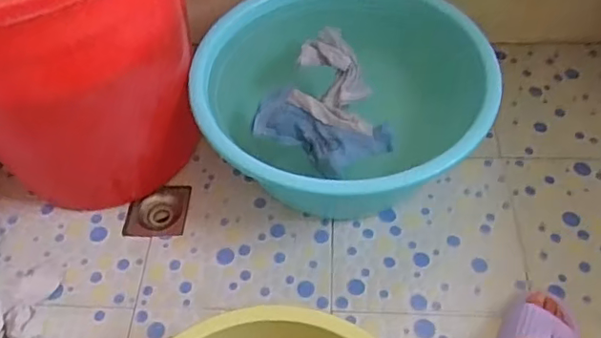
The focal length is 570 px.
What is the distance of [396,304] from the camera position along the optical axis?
0.844 m

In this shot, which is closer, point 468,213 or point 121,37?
point 121,37

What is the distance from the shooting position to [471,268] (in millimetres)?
869

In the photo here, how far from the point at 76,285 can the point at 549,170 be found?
2.617ft

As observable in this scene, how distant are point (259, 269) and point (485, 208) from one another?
380mm

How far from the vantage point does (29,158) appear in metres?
0.857

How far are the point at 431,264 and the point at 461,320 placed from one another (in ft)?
0.319

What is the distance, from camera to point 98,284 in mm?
889

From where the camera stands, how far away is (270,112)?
0.851 m

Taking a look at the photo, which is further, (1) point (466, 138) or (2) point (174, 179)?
(2) point (174, 179)

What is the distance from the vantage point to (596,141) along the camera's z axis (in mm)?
982

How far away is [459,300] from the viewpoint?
0.838 m

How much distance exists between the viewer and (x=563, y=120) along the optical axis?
1.005 m

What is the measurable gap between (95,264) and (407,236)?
19.80 inches

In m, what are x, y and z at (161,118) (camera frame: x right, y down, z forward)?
(-0.209, -0.076, 0.854)

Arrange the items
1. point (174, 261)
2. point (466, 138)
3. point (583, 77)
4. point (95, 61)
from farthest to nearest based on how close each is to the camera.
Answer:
point (583, 77), point (174, 261), point (466, 138), point (95, 61)

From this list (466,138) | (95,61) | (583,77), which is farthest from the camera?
(583,77)

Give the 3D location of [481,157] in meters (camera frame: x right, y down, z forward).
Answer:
(0.318, -0.021, 0.995)

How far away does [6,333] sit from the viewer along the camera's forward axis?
2.662ft

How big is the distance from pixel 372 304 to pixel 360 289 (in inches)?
1.13

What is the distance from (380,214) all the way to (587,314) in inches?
13.23

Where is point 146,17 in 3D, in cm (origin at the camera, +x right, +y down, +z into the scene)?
(-19.7, -19.3, 72.4)

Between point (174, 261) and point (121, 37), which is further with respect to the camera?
point (174, 261)
